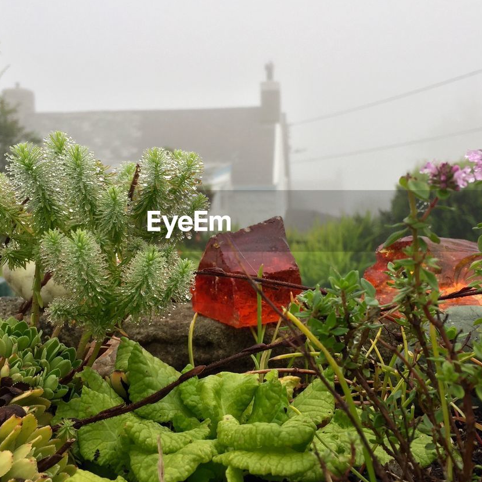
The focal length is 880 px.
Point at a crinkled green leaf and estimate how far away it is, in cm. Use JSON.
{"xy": [270, 462], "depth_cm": 32.6}
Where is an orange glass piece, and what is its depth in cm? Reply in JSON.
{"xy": [445, 272], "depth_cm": 46.1}
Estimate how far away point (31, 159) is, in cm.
36.8
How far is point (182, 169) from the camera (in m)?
0.380
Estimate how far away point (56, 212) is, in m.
0.375
